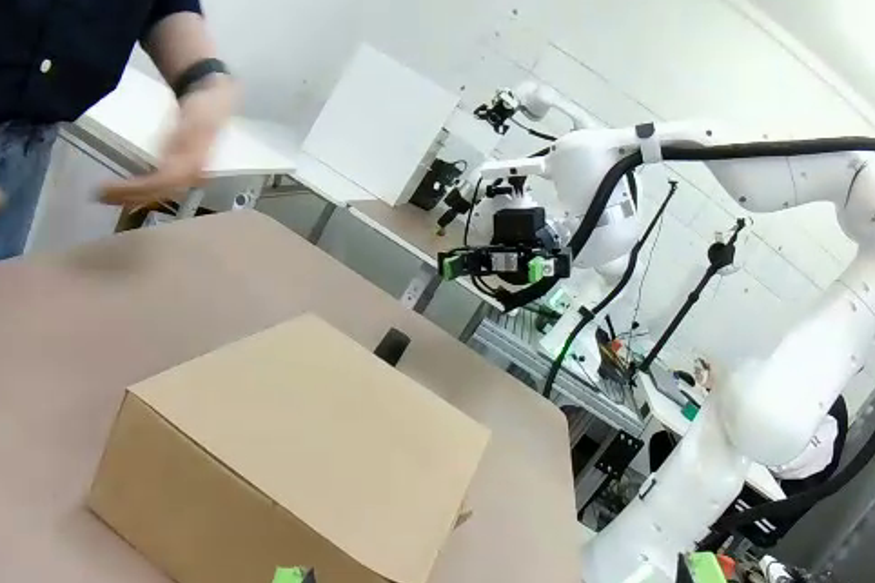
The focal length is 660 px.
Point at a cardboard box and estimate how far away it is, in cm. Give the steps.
Position in the image: (285, 451)
Opposite edges: (156, 376), (429, 572)
Apparent span = √((429 - 156)² + (572 - 376)²) = 336 px
Real span ≈ 17.9 cm
Distance from the camera = focal length · real span / apparent span = 660 · 17.9 / 336 = 35.2 cm
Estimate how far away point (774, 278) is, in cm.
327.0
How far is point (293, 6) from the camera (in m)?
2.48
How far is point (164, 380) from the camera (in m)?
0.33
